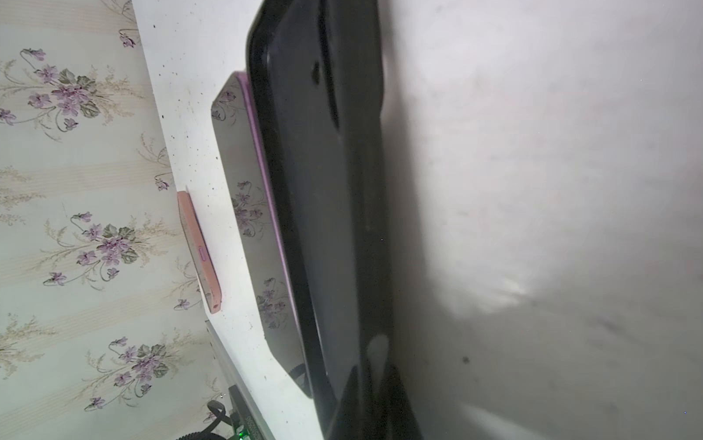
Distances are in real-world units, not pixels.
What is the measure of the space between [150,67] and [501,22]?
0.535 meters

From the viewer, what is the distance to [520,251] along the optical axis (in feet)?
0.172

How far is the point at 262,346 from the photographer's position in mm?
249

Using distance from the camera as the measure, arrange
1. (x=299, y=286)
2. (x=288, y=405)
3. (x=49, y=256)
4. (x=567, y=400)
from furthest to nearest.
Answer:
(x=49, y=256) → (x=288, y=405) → (x=299, y=286) → (x=567, y=400)

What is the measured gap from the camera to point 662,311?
3.8cm

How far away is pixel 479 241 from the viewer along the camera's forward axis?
59 millimetres

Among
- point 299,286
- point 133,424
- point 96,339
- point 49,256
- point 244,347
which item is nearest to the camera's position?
point 299,286

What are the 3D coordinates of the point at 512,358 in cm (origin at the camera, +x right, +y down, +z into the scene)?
(3.3, 2.7, 5.9)

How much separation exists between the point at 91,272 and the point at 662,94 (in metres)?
0.684

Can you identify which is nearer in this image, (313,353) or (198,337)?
(313,353)

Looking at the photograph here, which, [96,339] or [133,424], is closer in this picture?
[96,339]

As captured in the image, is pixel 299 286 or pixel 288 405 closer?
pixel 299 286

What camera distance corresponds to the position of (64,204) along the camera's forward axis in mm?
498

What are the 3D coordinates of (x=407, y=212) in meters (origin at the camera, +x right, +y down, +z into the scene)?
(0.014, -0.002, 0.074)

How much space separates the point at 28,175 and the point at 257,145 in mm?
561

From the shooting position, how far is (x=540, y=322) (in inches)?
2.07

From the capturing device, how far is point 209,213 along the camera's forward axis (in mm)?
309

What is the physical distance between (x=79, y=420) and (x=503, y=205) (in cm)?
74.4

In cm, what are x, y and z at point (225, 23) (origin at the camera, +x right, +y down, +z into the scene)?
(-6.4, -9.5, 15.4)

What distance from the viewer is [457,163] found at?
5.8cm

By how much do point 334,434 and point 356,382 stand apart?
16 millimetres

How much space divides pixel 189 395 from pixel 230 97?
0.657 metres

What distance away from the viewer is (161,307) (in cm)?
57.9
